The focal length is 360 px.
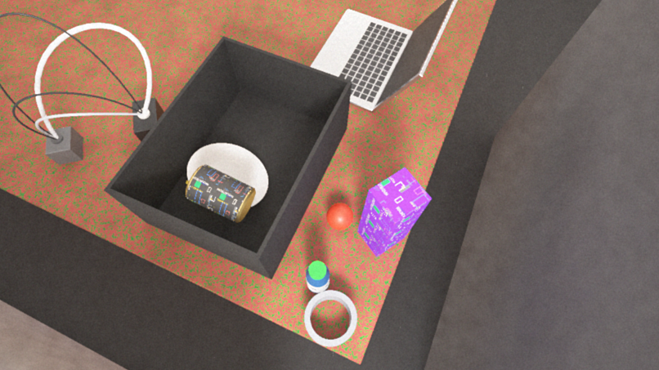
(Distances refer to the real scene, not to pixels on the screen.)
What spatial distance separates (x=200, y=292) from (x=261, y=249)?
85.6cm

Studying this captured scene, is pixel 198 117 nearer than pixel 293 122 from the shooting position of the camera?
Yes

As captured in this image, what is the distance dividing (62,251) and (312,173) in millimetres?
1195

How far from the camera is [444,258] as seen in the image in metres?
1.386

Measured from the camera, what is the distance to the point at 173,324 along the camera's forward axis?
1.268 metres

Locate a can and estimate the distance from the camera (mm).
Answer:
(220, 193), 660 mm

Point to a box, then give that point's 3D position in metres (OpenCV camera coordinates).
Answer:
[392, 211], at (0.099, 0.042, 0.575)

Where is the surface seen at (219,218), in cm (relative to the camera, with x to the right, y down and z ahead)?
(-23.7, 7.3, 78.8)

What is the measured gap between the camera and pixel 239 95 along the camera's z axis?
36.60 inches

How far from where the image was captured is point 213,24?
1039mm

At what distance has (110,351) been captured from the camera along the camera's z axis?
1.229m

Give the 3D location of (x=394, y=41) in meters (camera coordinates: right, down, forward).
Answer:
(0.180, -0.397, 1.008)

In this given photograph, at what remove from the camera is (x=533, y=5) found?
2002 millimetres

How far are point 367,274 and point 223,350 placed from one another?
2.490ft

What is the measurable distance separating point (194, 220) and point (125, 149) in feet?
0.845

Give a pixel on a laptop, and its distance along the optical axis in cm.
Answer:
[382,53], 98.8 cm

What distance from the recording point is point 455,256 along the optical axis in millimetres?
1391

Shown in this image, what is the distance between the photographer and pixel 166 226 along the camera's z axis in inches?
27.62

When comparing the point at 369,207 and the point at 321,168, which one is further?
the point at 321,168

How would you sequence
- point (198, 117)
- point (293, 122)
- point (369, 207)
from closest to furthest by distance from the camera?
point (369, 207) < point (198, 117) < point (293, 122)

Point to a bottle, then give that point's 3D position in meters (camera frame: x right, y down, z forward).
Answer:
[317,277], at (-0.020, 0.158, 0.621)
